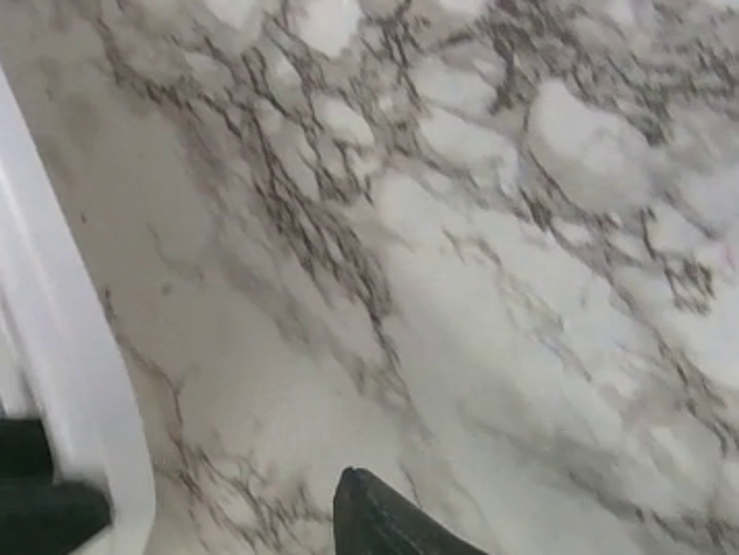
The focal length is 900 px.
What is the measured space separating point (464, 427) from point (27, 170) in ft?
0.48

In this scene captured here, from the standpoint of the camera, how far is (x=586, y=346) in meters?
0.25

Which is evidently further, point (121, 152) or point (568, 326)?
point (121, 152)

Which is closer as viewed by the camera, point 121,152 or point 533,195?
point 533,195

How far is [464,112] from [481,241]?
0.117 ft

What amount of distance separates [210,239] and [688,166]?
0.522 ft

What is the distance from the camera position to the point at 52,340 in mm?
187

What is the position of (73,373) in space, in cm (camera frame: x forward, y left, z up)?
(18.5, 6.3, -2.0)

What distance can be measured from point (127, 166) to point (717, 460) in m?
0.23

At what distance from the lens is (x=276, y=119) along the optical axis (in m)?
0.30

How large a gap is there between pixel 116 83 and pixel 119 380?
18.7 centimetres

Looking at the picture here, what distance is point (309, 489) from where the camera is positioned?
31.0 centimetres

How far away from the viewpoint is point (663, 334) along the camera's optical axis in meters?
0.24

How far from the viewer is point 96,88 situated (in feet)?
1.15

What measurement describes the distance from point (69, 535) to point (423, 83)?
16.2 cm

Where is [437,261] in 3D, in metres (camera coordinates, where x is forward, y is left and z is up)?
(0.274, -0.019, 0.004)

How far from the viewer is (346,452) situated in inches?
11.78

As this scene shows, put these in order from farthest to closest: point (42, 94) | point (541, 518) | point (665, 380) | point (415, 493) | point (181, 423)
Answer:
point (42, 94) > point (181, 423) > point (415, 493) > point (541, 518) > point (665, 380)

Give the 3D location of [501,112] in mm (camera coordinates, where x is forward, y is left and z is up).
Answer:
(259, -34, 44)

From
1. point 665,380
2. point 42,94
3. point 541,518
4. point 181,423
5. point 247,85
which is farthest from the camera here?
point 42,94

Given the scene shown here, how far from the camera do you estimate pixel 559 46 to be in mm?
249

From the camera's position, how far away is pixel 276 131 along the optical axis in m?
0.30
